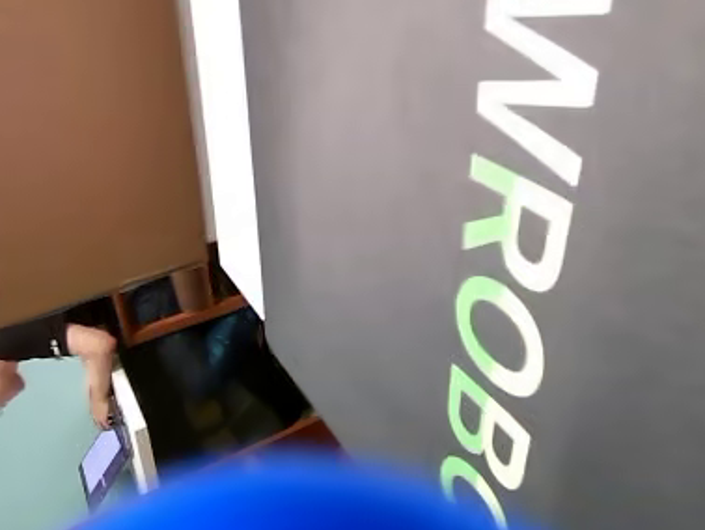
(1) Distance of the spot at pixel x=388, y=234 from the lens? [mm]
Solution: 255 millimetres
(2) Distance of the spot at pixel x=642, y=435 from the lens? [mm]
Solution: 176 millimetres
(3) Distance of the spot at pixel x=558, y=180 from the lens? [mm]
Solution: 173 millimetres
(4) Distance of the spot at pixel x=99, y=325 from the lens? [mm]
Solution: 1567 millimetres
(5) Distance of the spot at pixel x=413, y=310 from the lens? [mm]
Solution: 257 millimetres
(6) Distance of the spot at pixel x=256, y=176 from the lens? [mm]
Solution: 359 millimetres
